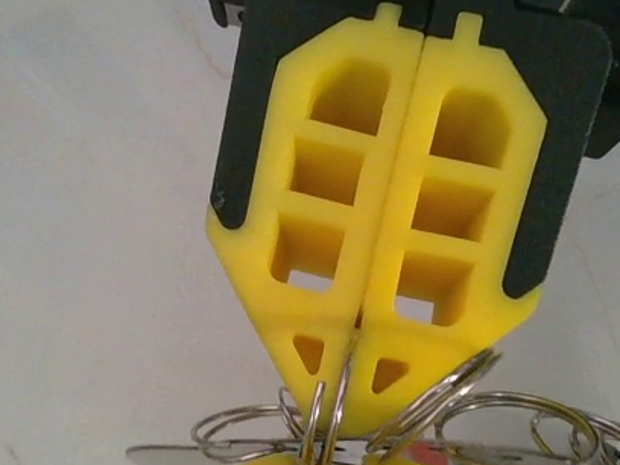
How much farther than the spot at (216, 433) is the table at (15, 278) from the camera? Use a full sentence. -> The table at (15, 278) is farther from the camera than the spot at (216, 433) by 105 mm.
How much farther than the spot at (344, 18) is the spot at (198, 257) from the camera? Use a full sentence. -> The spot at (198, 257) is farther from the camera than the spot at (344, 18) by 256 mm.
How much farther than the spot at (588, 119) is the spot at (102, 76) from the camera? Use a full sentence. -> The spot at (102, 76) is farther from the camera than the spot at (588, 119) by 377 mm.
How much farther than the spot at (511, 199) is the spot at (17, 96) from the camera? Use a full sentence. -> The spot at (17, 96) is farther from the camera than the spot at (511, 199) by 404 mm.
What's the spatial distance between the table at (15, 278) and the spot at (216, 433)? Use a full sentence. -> The estimated distance from the spot at (216, 433) to the table at (15, 278) is 191 mm.
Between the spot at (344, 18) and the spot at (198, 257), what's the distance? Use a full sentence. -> The Euclidean distance from the spot at (344, 18) to the spot at (198, 257) measures 269 mm.
